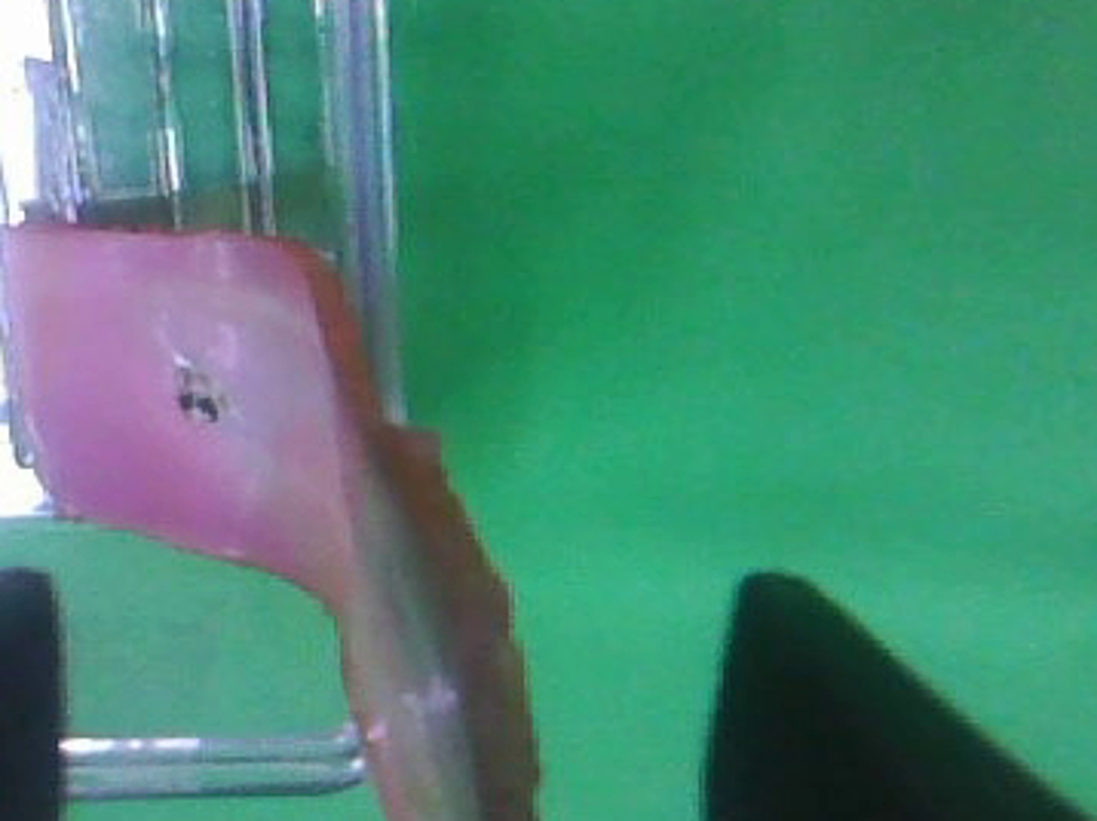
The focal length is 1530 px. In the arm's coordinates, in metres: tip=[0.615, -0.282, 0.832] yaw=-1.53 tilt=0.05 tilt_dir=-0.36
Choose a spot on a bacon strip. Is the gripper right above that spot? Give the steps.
Bacon strip: at (243, 421)
Spot straight below the gripper: (369, 344)
Error right in the picture ≈ -0.015 m
Error up in the picture ≈ -0.005 m
Picture right, in the arm's axes = (cos(yaw), sin(yaw)) = (cos(-1.53), sin(-1.53)) = (0.041, -0.999)
Picture up, in the arm's axes = (-sin(yaw), cos(yaw)) = (0.999, 0.041)
Move = error right × picture right + error up × picture up = -0.015 × (0.041, -0.999) + (-0.005) × (0.999, 0.041) = (-0.006, 0.015) m
Goal = tip + move = (0.615, -0.282) + (-0.006, 0.015) = (0.609, -0.267) m
Length of the move = √((-0.006)² + 0.015²) = 0.016 m
Lined up (within 0.02 m)? 0.016 < 0.02, so yes
